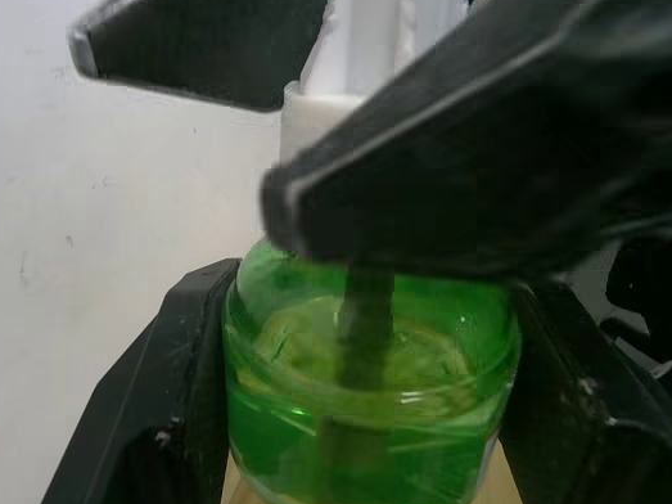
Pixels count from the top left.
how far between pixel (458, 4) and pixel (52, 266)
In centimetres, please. 21 cm.
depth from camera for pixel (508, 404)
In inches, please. 3 in.
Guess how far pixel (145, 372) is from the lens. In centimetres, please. 6 cm.
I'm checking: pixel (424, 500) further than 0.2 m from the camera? No.
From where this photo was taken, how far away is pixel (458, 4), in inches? 2 in.
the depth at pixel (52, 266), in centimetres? 22 cm.
